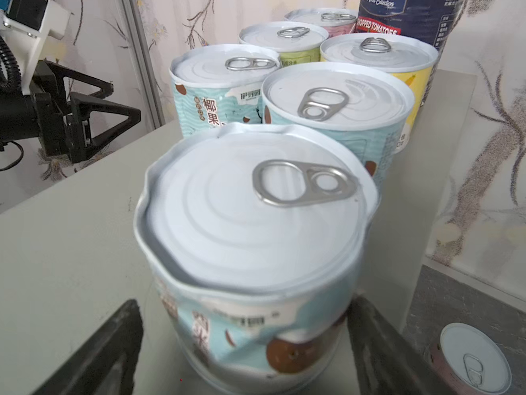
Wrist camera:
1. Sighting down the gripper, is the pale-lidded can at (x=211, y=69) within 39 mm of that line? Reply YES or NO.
NO.
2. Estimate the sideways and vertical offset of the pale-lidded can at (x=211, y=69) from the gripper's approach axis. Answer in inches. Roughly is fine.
You'd move 1 in to the left and 2 in up.
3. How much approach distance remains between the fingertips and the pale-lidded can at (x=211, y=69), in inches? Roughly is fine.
5 in in the pointing direction.
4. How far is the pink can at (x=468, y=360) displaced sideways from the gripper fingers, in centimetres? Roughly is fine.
29 cm to the right or so.
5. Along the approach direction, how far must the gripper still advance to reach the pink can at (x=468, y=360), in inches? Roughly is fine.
About 5 in along the axis.
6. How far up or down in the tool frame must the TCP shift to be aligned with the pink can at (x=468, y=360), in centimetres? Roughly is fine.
In the gripper frame, the vertical correction needed to align with the pink can at (x=468, y=360) is 29 cm down.
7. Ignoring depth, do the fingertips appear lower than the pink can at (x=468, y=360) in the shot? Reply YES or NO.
NO.
